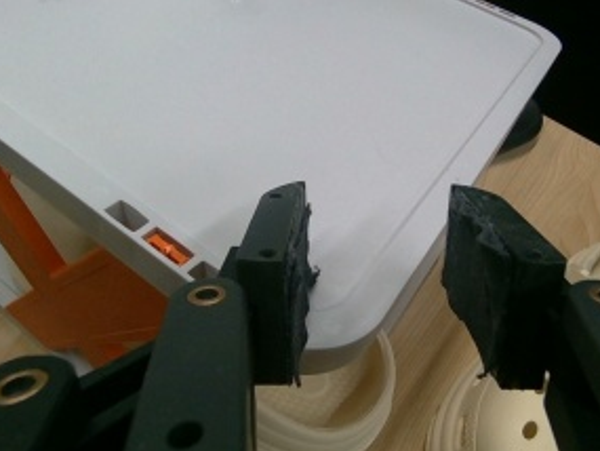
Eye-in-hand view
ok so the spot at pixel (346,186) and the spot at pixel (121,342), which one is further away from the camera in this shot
The spot at pixel (121,342)
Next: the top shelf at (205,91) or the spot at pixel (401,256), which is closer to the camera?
The spot at pixel (401,256)
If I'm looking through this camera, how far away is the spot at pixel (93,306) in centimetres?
About 15.7 centimeters
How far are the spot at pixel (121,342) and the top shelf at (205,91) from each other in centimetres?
About 9.1 centimeters
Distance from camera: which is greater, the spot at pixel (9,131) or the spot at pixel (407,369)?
The spot at pixel (407,369)
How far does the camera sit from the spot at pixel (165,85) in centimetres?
About 14.8 centimeters
